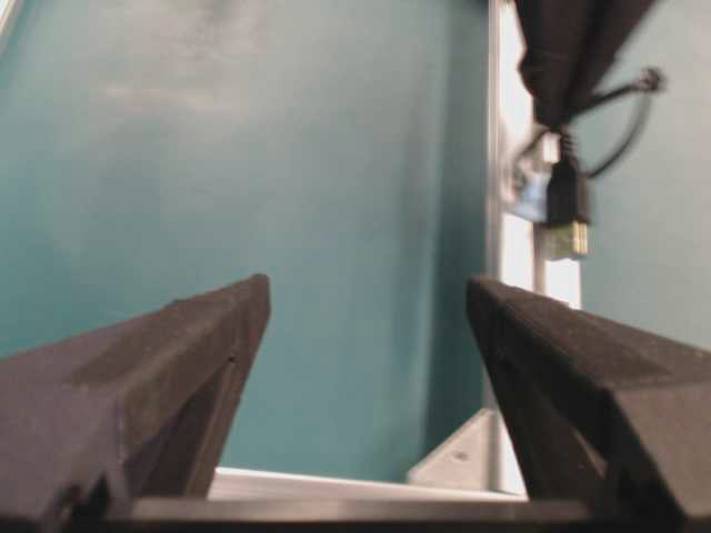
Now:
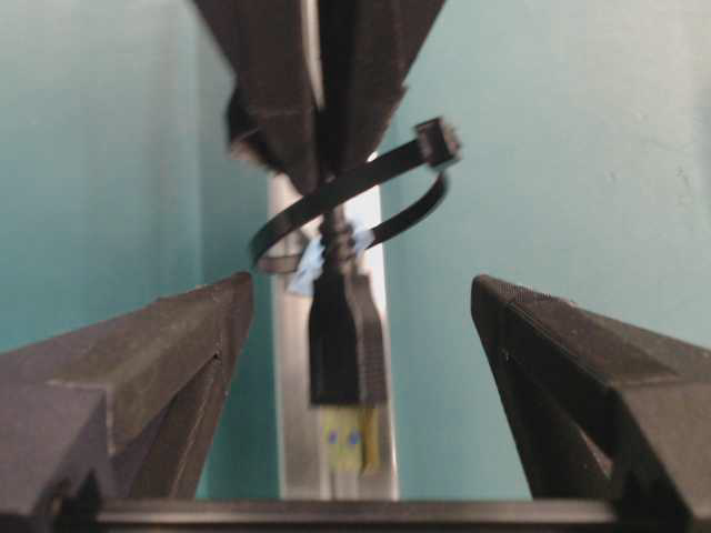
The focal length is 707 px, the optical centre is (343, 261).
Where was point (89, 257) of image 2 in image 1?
[365, 191]
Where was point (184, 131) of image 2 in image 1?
[433, 131]
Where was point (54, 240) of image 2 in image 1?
[344, 178]
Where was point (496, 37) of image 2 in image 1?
[633, 114]
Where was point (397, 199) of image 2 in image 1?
hidden
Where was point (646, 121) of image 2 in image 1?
out of view
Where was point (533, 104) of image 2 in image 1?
[658, 156]
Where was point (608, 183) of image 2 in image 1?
[709, 210]
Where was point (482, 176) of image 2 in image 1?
[623, 192]
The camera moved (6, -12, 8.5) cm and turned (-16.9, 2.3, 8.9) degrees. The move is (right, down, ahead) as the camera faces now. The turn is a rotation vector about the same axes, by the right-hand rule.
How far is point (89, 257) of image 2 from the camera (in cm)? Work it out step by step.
Match in image 1: (365, 191)
Lens distortion: small
Corrected for the turn = (365, 191) rotated by (16.9, -2.3, -8.9) degrees = (308, -32)
Disparity in y = -32 - 257 = -289 px
Pixels from centre = -32 - 261 = -293 px
Depth = (focal length * move down - pixels from centre * move ahead) / disparity = (707 * (-12) - (-293) * 8.5) / (-289) = (-8484 - (-2490.5)) / (-289) = -5993.5 / (-289) = 20.7 cm
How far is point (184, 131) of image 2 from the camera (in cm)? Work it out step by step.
Match in image 1: (433, 131)
Lens distortion: small
Corrected for the turn = (433, 131) rotated by (16.9, -2.3, -8.9) degrees = (372, -114)
Disparity in y = -114 - 131 = -245 px
Pixels from centre = -114 - 261 = -375 px
Depth = (focal length * move down - pixels from centre * move ahead) / disparity = (707 * (-12) - (-375) * 8.5) / (-245) = (-8484 - (-3187.5)) / (-245) = -5296.5 / (-245) = 21.6 cm
